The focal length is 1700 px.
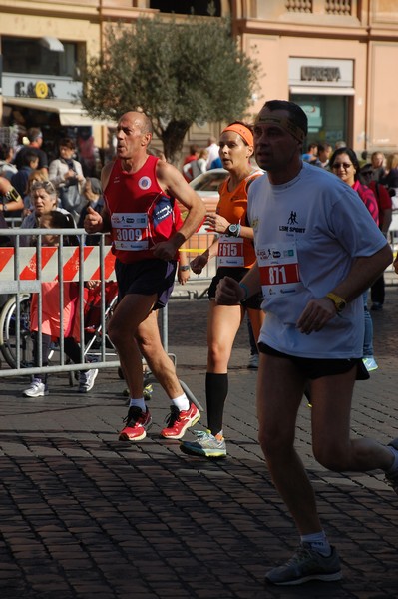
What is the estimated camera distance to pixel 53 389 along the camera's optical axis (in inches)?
524

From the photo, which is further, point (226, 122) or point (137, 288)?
point (226, 122)

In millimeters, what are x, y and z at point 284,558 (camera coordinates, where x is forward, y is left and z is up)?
(6976, -352, -1062)

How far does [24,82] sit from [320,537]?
4008cm

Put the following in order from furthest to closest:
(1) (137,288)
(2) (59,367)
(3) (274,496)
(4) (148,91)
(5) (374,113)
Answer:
(5) (374,113), (4) (148,91), (2) (59,367), (1) (137,288), (3) (274,496)

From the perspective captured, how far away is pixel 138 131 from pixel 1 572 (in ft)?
14.0

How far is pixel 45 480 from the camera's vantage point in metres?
8.86

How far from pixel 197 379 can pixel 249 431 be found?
3147 mm

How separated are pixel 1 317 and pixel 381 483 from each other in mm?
5558

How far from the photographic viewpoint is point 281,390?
650 cm

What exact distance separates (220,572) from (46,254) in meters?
5.73

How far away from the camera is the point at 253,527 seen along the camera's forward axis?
25.1ft

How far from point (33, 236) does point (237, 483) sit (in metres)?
4.12

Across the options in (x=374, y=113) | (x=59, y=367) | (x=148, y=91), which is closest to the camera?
(x=59, y=367)

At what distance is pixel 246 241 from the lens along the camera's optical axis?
10063mm

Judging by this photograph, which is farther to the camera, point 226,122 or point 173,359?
point 226,122

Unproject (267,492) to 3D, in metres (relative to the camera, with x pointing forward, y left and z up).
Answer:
(8.53, -0.35, -0.97)

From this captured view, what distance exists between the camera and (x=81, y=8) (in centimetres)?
4700

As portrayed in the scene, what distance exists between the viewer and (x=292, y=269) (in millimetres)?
6661

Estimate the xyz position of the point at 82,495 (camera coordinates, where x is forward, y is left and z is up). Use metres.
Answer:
(8.43, 0.58, -0.97)

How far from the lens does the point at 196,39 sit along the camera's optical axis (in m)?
44.5

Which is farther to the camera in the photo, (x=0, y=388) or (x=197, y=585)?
(x=0, y=388)

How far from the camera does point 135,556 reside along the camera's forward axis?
703 cm
